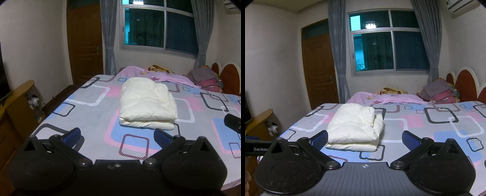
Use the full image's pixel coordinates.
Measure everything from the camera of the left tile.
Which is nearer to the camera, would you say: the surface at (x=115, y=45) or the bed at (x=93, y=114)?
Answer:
bed at (x=93, y=114)
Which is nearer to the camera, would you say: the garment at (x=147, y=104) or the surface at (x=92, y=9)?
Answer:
garment at (x=147, y=104)
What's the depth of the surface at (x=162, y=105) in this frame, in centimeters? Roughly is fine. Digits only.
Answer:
45
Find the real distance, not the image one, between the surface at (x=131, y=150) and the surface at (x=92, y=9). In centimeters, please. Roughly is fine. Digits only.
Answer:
239
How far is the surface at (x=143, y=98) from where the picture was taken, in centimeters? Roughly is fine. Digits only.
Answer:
48
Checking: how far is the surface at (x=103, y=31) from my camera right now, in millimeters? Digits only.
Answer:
1749
